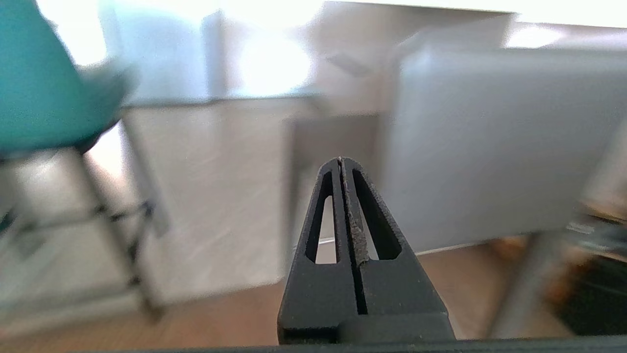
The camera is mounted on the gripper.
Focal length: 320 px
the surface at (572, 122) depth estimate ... 14.4 inches
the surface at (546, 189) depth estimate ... 16.7 inches
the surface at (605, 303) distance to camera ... 34.1 inches
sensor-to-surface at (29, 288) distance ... 35.1 inches
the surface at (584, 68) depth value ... 12.8 inches
